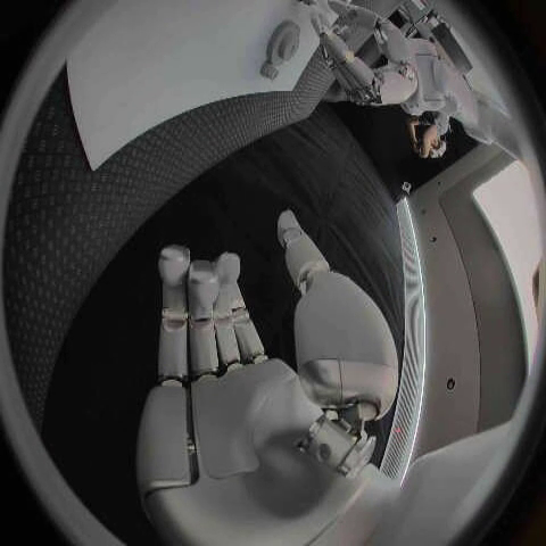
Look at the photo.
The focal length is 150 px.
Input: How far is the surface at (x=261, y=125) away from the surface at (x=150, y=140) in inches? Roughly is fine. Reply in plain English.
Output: Looks like 10 in.
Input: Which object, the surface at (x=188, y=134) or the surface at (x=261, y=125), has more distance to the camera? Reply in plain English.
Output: Probably the surface at (x=261, y=125).
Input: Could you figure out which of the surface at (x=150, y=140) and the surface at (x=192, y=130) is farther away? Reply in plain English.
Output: The surface at (x=192, y=130) is further away.
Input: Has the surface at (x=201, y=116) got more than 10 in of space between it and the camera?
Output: No
